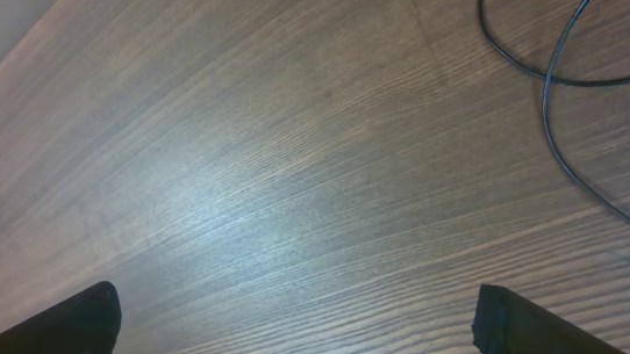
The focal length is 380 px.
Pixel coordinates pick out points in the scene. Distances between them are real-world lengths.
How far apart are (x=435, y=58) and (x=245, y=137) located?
0.200 metres

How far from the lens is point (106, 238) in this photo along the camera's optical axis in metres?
0.487

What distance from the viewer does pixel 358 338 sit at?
351 mm

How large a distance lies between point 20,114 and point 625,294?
0.757 metres

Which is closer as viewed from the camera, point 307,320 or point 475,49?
point 475,49

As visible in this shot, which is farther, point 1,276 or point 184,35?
point 1,276

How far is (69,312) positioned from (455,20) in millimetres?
327

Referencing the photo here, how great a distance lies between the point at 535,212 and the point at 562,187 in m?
0.026

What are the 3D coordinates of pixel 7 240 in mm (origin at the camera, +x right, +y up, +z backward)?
(-491, -102, -584)

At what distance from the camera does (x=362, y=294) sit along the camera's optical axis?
0.349 m

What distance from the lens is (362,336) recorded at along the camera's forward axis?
0.349 m

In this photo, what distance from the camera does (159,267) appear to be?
449 millimetres

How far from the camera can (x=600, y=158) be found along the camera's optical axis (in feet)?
0.898

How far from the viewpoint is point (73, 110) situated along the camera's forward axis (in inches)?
20.09

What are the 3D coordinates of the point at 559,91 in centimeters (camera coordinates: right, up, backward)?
(18.2, 6.4, -28.2)

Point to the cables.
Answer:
(549, 77)

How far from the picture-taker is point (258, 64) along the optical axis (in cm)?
38.6

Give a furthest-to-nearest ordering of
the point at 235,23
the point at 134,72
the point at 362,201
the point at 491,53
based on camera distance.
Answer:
the point at 134,72 → the point at 235,23 → the point at 362,201 → the point at 491,53
